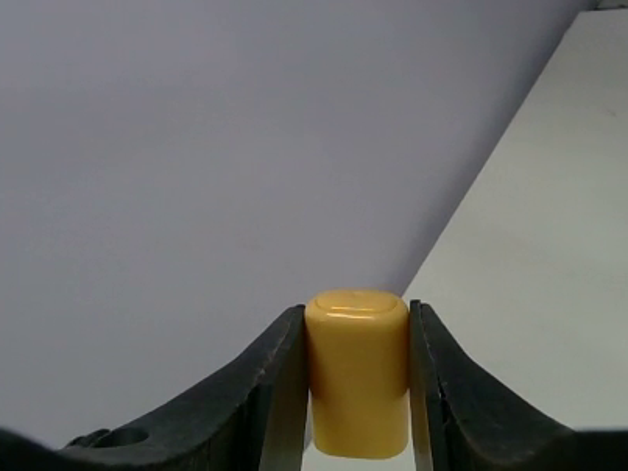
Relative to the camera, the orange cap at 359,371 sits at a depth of 13.3 cm.
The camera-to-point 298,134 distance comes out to 61.3 cm.
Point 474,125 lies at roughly 69.3 cm from the camera.
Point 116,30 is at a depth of 52.9 cm.
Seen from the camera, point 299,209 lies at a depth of 63.3 cm.
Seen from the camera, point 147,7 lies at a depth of 53.3 cm.
